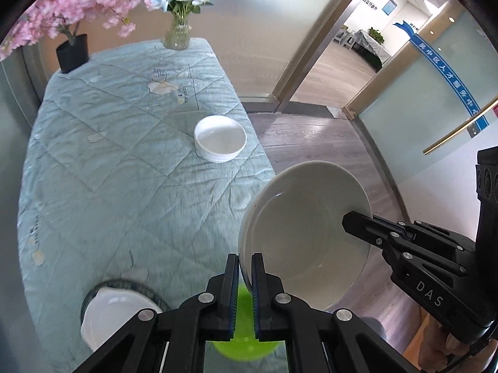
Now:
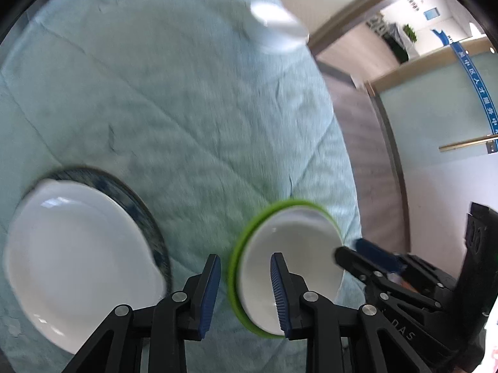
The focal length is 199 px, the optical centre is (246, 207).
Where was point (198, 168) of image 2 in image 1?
[185, 271]
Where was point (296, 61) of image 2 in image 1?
[244, 160]
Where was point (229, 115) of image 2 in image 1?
[197, 232]
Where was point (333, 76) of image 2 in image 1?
[308, 114]
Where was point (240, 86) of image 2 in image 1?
[201, 207]
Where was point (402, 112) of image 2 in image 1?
[384, 126]
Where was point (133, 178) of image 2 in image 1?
[151, 281]
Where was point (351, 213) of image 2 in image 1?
hidden
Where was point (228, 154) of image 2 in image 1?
[201, 259]
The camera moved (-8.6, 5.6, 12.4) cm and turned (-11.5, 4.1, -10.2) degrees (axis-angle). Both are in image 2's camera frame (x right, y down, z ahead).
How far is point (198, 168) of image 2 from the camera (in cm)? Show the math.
Match in image 1: (185, 271)
Lens distortion: too large to triangulate
Depth ≈ 17.2 cm
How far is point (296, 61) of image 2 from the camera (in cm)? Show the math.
Match in image 1: (244, 160)
Lens distortion: too large to triangulate
Depth ≈ 24.3 cm
